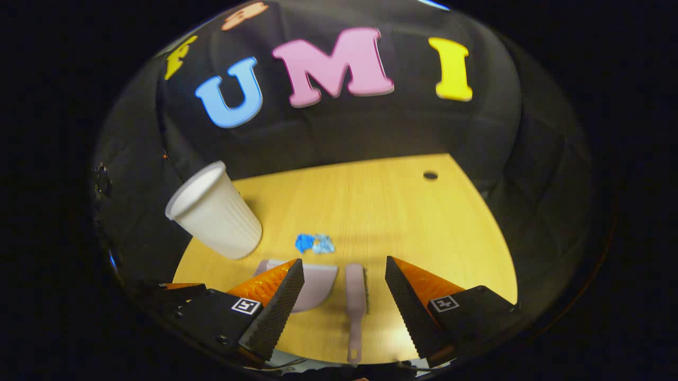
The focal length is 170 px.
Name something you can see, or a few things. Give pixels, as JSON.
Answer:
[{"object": "broom", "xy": [356, 296]}, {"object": "white ribbed bin", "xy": [214, 211]}, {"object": "dustpan", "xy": [313, 283]}]

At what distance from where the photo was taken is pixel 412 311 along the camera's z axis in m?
0.07

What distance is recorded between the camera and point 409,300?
0.253 feet

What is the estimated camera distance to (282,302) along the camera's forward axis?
81mm

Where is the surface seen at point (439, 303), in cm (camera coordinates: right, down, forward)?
(5.2, 6.5, 6.0)

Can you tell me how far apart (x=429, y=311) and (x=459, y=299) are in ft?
0.06

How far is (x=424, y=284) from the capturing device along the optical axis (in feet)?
0.28

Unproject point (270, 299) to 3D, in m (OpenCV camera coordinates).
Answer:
(-0.041, 0.070, 0.076)

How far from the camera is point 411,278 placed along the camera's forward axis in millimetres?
97

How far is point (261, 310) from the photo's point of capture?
6.2 cm

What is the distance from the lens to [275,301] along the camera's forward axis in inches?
2.94

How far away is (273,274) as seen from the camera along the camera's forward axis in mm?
109
